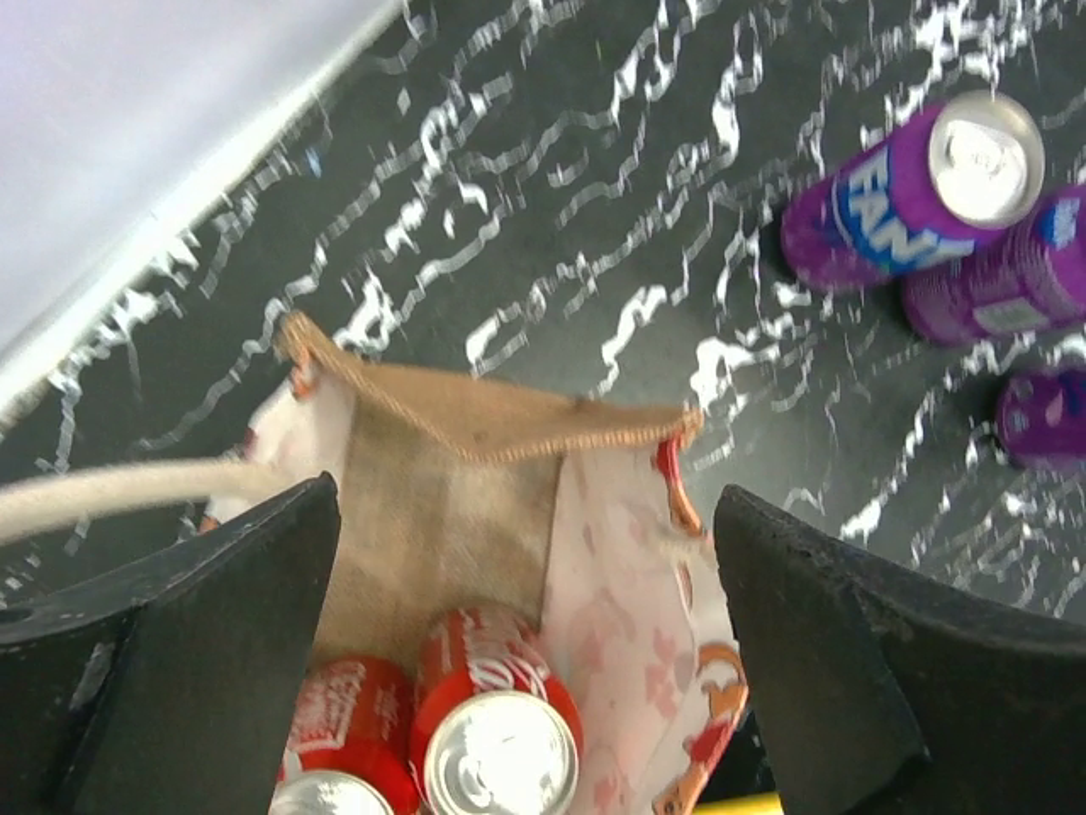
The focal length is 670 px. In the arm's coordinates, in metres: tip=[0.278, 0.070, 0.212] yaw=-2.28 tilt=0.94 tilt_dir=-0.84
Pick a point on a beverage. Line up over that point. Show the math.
Beverage: at (940, 187)
Going straight down, the gripper lands at: (461, 469)
Offset right in the image ≈ 0.184 m
Offset up in the image ≈ 0.117 m
Image right, in the arm's axes = (cos(yaw), sin(yaw)) = (cos(-2.28), sin(-2.28)) = (-0.651, -0.759)
Image up, in the arm's axes = (-sin(yaw), cos(yaw)) = (0.759, -0.651)
Move = offset right × image right + offset up × image up = 0.184 × (-0.651, -0.759) + 0.117 × (0.759, -0.651) = (-0.031, -0.216) m
Target = tip + move = (0.278, 0.070) + (-0.031, -0.216) = (0.247, -0.146) m
Length of the move = √((-0.031)² + (-0.216)²) = 0.218 m
Lined up to begin with (within 0.02 m)? 0.218 ≥ 0.02, so no
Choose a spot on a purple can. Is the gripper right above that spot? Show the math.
Purple can: at (1042, 403)
Going straight down, the gripper lands at: (461, 469)
Offset right in the image ≈ 0.310 m
Offset up in the image ≈ 0.037 m
Image right, in the arm's axes = (cos(yaw), sin(yaw)) = (cos(-2.28), sin(-2.28)) = (-0.651, -0.759)
Image up, in the arm's axes = (-sin(yaw), cos(yaw)) = (0.759, -0.651)
Move = offset right × image right + offset up × image up = 0.310 × (-0.651, -0.759) + 0.037 × (0.759, -0.651) = (-0.174, -0.259) m
Target = tip + move = (0.278, 0.070) + (-0.174, -0.259) = (0.104, -0.189) m
Length of the move = √((-0.174)² + (-0.259)²) = 0.312 m
Lined up (within 0.02 m)? 0.312 ≥ 0.02, so no
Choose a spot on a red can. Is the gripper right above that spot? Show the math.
Red can: at (496, 730)
Going straight down, the gripper lands at: (461, 469)
Offset right in the image ≈ 0.005 m
Offset up in the image ≈ -0.086 m
Image right, in the arm's axes = (cos(yaw), sin(yaw)) = (cos(-2.28), sin(-2.28)) = (-0.651, -0.759)
Image up, in the arm's axes = (-sin(yaw), cos(yaw)) = (0.759, -0.651)
Move = offset right × image right + offset up × image up = 0.005 × (-0.651, -0.759) + (-0.086) × (0.759, -0.651) = (-0.069, 0.052) m
Target = tip + move = (0.278, 0.070) + (-0.069, 0.052) = (0.209, 0.122) m
Length of the move = √((-0.069)² + 0.052²) = 0.086 m
Lined up (within 0.02 m)? 0.086 ≥ 0.02, so no
